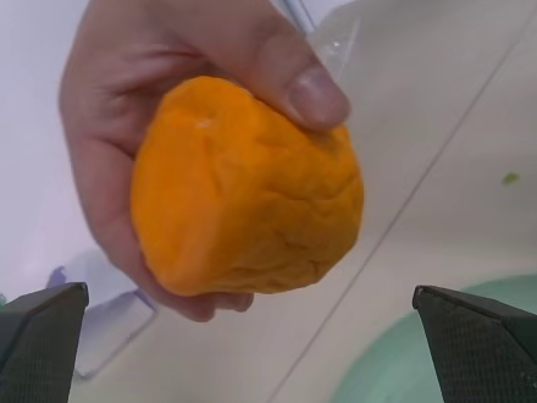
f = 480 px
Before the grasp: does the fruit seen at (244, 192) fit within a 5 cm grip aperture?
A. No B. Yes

A

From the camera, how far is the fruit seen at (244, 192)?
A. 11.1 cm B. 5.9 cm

A

